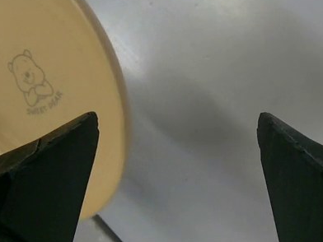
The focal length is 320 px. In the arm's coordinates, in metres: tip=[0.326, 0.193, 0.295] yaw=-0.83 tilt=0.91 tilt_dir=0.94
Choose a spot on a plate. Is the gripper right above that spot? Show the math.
Plate: pixel (9, 64)
Where the gripper would land: (237, 94)
Error right in the image ≈ -0.139 m
Error up in the image ≈ 0.028 m
Image right, in the arm's axes = (cos(yaw), sin(yaw)) = (cos(-0.83), sin(-0.83)) = (0.675, -0.738)
Image up, in the arm's axes = (-sin(yaw), cos(yaw)) = (0.738, 0.675)
Move = error right * image right + error up * image up = -0.139 * (0.675, -0.738) + 0.028 * (0.738, 0.675) = (-0.073, 0.121) m
Goal = tip + move = (0.326, 0.193) + (-0.073, 0.121) = (0.253, 0.314) m
Length of the move = sqrt((-0.073)^2 + 0.121^2) = 0.141 m
Lined up (within 0.02 m)? 0.141 >= 0.02, so no
